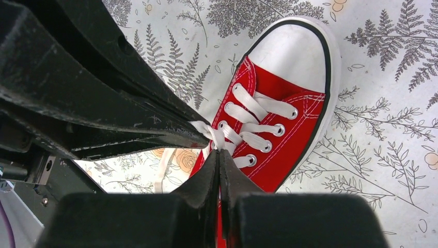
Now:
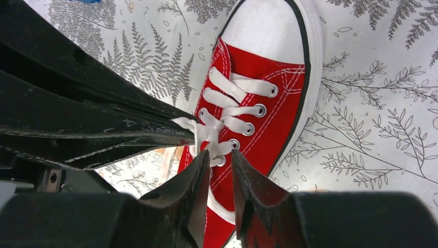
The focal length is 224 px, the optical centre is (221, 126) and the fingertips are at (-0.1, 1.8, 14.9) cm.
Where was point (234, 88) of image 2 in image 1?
[257, 106]
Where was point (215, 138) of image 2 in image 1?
[232, 152]
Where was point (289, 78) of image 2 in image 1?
[309, 104]
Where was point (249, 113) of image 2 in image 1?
[269, 131]
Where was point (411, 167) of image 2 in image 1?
[402, 194]
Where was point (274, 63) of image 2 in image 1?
[297, 89]
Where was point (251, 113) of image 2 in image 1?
[271, 132]
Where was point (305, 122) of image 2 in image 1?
[315, 144]
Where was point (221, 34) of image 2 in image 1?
[248, 53]
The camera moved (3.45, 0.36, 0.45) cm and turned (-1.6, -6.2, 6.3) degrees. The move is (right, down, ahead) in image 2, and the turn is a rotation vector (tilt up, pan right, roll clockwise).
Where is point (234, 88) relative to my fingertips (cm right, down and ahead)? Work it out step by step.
Match in image 1: (257, 106)
Lens distortion: small
With the camera's turn undone = (257, 106) rotated by (1.6, 6.2, -6.3) degrees = (280, 94)
Shift in x = 280 - 234 = 46 px
Pixels from centre = 280 - 221 = 59 px
Depth = (focal length × move right - pixels from centre × move ahead) / shift = (224 × 3.45 - 59 × 0.45) / 46 = (772.8 - 26.55) / 46 = 746.25 / 46 = 16.2 cm
Right of the camera = (x - centre x) × depth / focal length = (234 - 221) × 16.2 / 224 = 0.9 cm
Down from the camera = (y - centre y) × depth / focal length = (88 - 126) × 16.2 / 224 = -2.7 cm
Offset = (right, down, depth) - fingertips = (0.9, -2.7, 16.2) - (-0.1, 1.8, 14.9) = (1.0, -4.5, 1.3) cm
Would the fingertips close on that exact spot? no
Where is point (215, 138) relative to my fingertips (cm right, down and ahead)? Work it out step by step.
Match in image 1: (232, 152)
Lens distortion: small
With the camera's turn undone = (232, 152) rotated by (1.6, 6.2, -6.3) degrees = (259, 143)
Shift in x = 259 - 215 = 44 px
Pixels from centre = 259 - 221 = 38 px
Depth = (focal length × move right - pixels from centre × move ahead) / shift = (224 × 3.45 - 38 × 0.45) / 44 = (772.8 - 17.1) / 44 = 755.7 / 44 = 17.2 cm
Right of the camera = (x - centre x) × depth / focal length = (215 - 221) × 17.2 / 224 = -0.5 cm
Down from the camera = (y - centre y) × depth / focal length = (138 - 126) × 17.2 / 224 = 0.9 cm
Offset = (right, down, depth) - fingertips = (-0.5, 0.9, 17.2) - (-0.1, 1.8, 14.9) = (-0.4, -0.9, 2.3) cm
Would the fingertips close on that exact spot? no
